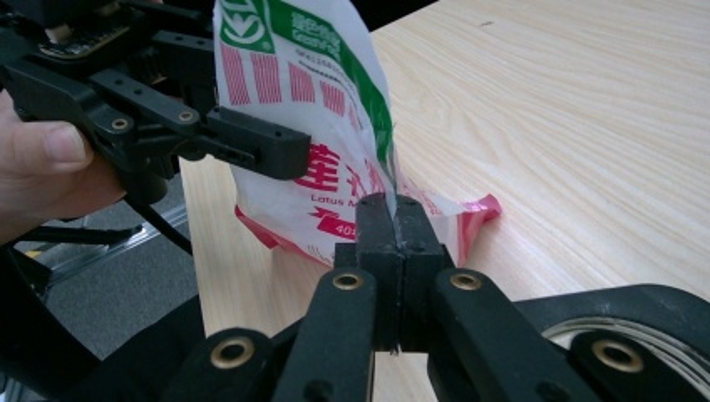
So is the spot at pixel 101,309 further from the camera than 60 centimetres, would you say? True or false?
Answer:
True
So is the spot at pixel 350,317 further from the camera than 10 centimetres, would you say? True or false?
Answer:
False
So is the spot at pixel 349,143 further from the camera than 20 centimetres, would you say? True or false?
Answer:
False
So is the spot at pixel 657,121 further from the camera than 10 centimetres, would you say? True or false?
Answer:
True
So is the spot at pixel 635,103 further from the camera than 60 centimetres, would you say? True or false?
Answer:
False
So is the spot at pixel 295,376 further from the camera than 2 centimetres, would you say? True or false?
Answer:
True
